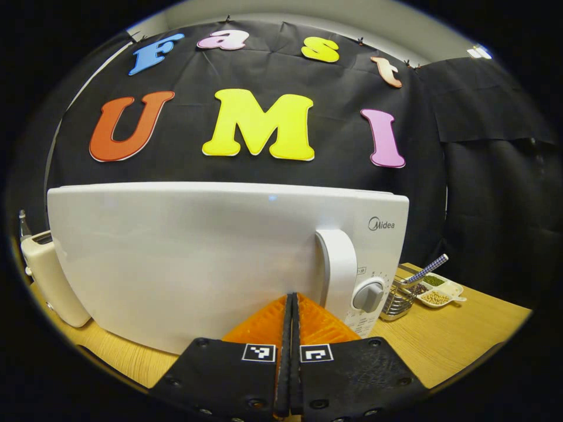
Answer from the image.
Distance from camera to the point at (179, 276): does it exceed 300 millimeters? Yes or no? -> no
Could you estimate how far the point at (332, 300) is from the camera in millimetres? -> 117
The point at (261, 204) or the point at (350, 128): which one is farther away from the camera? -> point at (350, 128)
